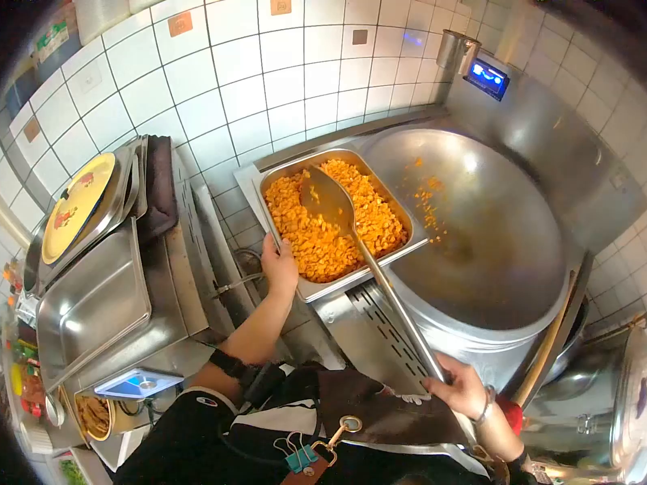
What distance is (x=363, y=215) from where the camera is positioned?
1.576 feet

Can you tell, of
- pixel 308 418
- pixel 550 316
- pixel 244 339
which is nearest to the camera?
pixel 308 418

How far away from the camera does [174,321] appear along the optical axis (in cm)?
27.4

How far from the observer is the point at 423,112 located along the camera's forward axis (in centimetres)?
110.3

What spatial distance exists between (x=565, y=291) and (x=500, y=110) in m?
1.090

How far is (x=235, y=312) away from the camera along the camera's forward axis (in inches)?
21.43

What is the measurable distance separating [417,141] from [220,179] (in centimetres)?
80.5

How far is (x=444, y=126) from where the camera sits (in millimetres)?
1110

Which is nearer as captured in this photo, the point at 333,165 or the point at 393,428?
the point at 393,428

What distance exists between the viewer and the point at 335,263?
0.448 m

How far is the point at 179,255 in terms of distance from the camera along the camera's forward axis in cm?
32.7

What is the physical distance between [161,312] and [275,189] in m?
0.371

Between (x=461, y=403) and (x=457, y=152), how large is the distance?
3.194ft

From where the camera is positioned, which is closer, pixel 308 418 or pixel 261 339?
pixel 308 418

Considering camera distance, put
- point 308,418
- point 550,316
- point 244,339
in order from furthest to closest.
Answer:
point 550,316, point 244,339, point 308,418

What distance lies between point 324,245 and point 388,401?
0.297m

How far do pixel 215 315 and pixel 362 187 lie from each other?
0.389 meters

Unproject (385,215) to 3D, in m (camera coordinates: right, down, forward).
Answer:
(0.127, -0.056, 0.500)

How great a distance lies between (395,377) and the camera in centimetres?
50.0

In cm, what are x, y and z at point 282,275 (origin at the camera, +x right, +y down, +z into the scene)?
(-6.7, 5.4, 39.5)

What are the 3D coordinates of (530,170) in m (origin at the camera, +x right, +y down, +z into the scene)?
(1.090, -0.410, 0.940)

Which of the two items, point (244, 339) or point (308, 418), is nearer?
point (308, 418)

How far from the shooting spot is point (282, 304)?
1.225ft
